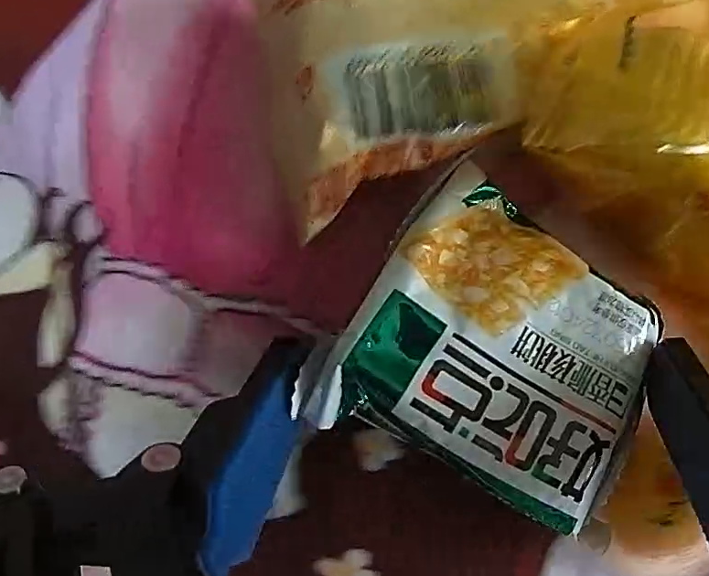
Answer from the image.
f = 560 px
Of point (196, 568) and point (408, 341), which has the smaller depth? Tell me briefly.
Point (196, 568), it seems.
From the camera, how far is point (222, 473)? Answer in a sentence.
The camera is 7.8 centimeters from point (222, 473).
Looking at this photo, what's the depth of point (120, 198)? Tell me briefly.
Looks like 13.0 centimeters.
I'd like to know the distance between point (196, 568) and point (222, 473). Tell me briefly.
Around 1.7 centimeters, point to point.
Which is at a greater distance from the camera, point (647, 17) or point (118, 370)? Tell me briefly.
point (118, 370)
